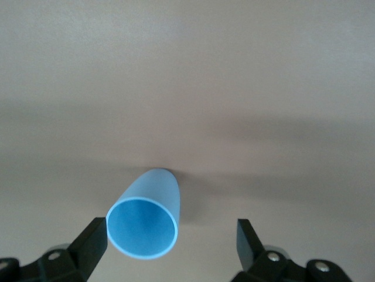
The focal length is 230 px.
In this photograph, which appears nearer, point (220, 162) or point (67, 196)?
point (220, 162)

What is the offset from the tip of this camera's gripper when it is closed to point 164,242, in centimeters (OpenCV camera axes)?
(-1.7, 5.6, 9.4)

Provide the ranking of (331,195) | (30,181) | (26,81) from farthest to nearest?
(30,181)
(331,195)
(26,81)

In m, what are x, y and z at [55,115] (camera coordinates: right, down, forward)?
(-0.188, -0.037, 0.317)

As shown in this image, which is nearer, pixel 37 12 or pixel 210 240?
pixel 37 12

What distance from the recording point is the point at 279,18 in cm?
26.6

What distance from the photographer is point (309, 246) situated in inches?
13.99

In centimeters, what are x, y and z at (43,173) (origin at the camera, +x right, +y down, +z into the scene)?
(-22.4, 4.9, 34.5)

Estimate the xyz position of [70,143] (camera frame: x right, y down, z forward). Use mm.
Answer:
(-173, 3, 328)

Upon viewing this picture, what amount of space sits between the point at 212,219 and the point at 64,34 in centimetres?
32.8

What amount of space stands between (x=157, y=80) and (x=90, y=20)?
4.27 inches

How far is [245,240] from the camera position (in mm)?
124

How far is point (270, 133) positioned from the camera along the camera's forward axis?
12.06 inches

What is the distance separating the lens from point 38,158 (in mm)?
338

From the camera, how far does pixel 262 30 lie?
27.1 centimetres

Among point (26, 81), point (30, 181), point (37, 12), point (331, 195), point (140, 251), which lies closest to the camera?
point (140, 251)

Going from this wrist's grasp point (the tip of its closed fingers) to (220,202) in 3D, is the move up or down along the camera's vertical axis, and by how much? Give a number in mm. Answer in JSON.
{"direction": "down", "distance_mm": 31}

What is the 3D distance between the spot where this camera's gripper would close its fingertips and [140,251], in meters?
0.119

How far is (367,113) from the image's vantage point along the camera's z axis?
29.2 cm

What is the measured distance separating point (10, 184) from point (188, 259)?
31.0 cm

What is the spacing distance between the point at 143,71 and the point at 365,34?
0.271 metres

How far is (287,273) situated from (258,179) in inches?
9.31

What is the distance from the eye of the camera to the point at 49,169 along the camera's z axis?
0.343 meters

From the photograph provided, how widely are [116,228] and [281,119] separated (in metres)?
0.246

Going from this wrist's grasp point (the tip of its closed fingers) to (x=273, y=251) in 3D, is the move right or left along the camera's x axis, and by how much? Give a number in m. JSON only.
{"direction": "right", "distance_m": 0.051}

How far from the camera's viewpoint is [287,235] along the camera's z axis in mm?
351
